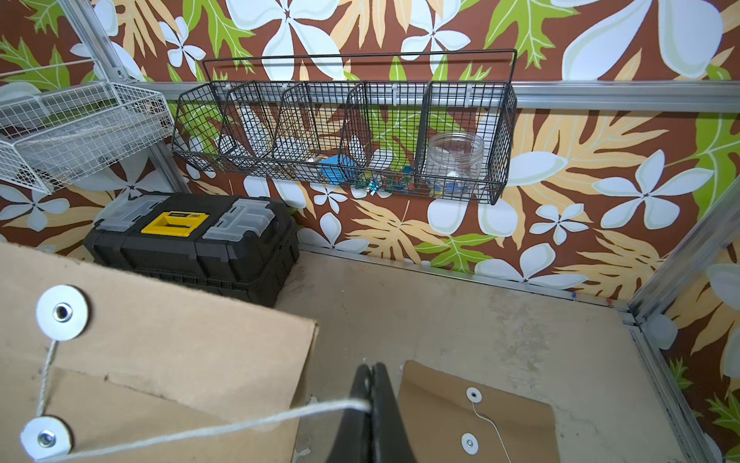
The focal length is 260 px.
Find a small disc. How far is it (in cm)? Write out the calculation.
Location: (63, 304)
Endpoints: (62, 285), (62, 340)
Span in pixels = 340 - 285 = 55 px
Physical span ≈ 2.4 cm
Distance from the camera = focal length × physical span / span in pixels = 260 × 2.4 / 55 = 11.3 cm
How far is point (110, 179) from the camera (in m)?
0.632
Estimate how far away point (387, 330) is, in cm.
54.0
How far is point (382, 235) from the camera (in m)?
0.679
